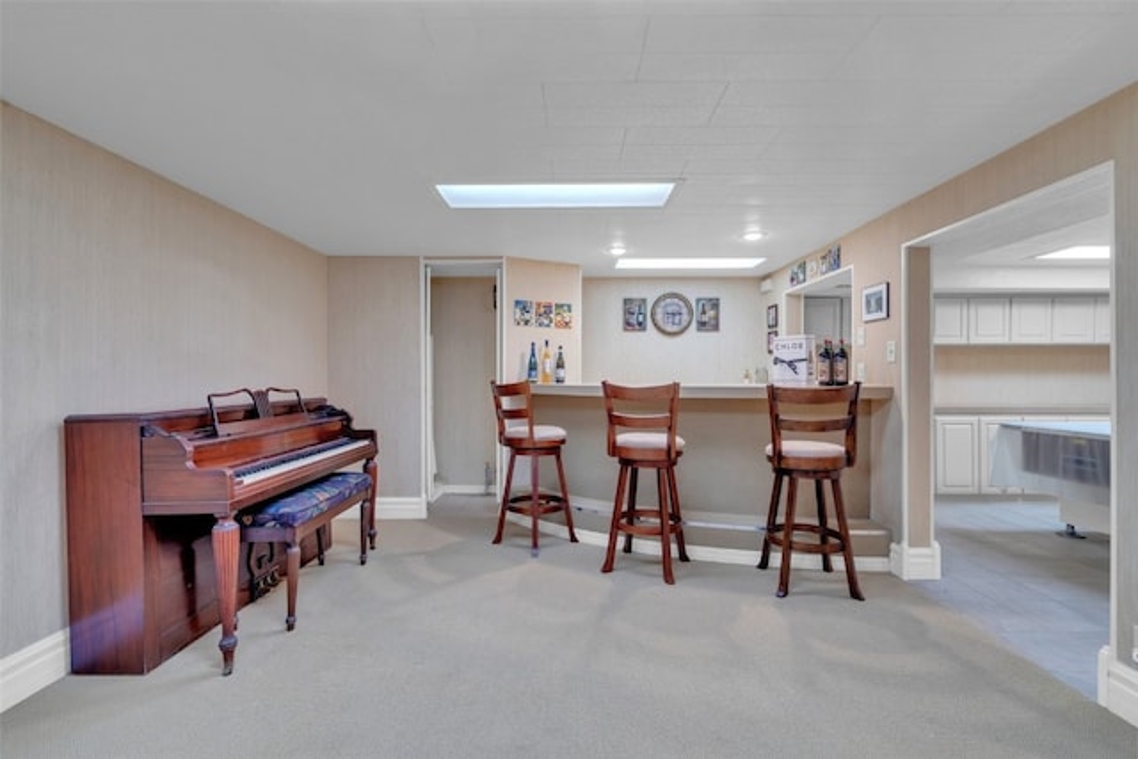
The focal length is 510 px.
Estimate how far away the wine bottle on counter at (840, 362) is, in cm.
318.2
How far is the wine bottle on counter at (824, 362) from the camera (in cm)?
320.5
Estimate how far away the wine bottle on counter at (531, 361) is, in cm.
447.7
